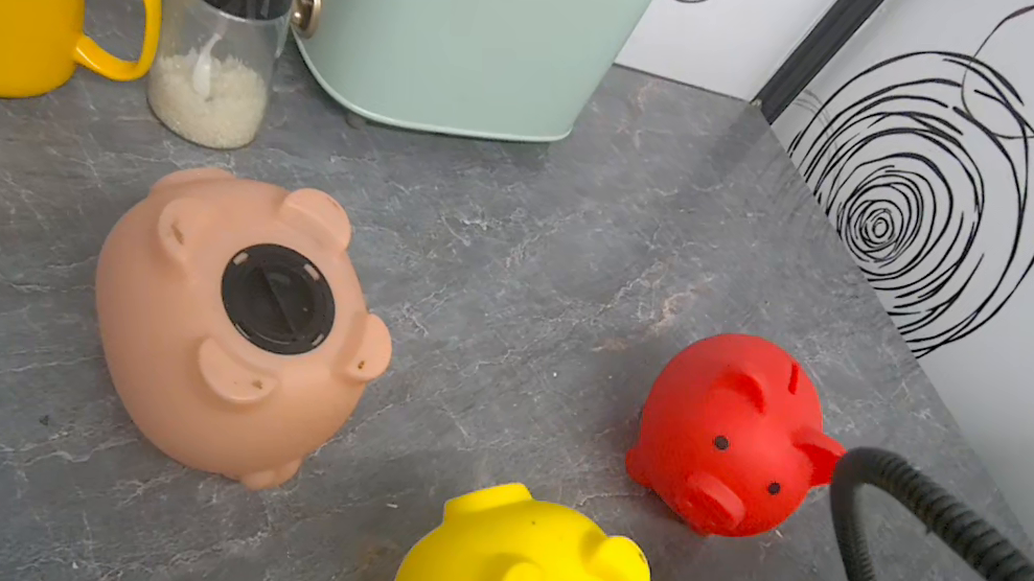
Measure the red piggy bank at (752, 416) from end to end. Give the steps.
Physical span ≈ 10.7 cm
Endpoints: (673, 510), (798, 363)
Span in the image = sqrt((798 - 673)^2 + (510 - 363)^2) = 193 px
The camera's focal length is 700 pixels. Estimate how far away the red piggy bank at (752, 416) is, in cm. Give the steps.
Depth = focal length * physical span / span in the image = 700 * 10.7 / 193 = 38.8 cm
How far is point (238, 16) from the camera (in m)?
0.36
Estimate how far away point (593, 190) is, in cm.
59.4
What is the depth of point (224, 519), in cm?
31.2
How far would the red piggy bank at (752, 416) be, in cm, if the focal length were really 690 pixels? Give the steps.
Depth = focal length * physical span / span in the image = 690 * 10.7 / 193 = 38.3 cm
